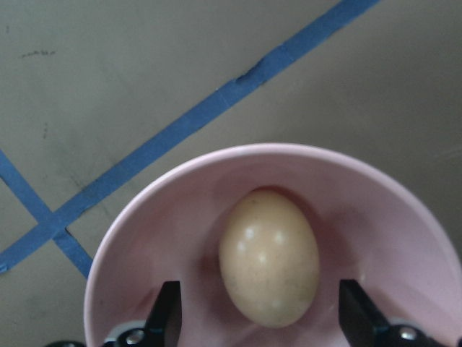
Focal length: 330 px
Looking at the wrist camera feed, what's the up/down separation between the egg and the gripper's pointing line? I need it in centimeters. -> up by 2.9
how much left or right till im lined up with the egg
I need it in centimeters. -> right by 0.2
